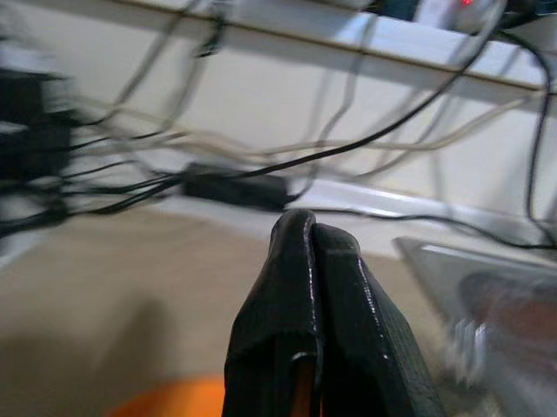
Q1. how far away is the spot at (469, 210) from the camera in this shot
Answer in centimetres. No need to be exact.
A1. Approximately 51 cm

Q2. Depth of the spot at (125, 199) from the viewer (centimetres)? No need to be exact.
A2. Approximately 36 cm

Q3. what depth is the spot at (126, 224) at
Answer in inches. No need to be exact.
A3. Approximately 13 in

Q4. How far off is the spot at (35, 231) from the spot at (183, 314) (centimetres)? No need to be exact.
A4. Approximately 16 cm

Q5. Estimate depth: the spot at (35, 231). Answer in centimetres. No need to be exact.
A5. Approximately 30 cm

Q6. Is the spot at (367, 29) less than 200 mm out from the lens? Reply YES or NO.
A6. NO

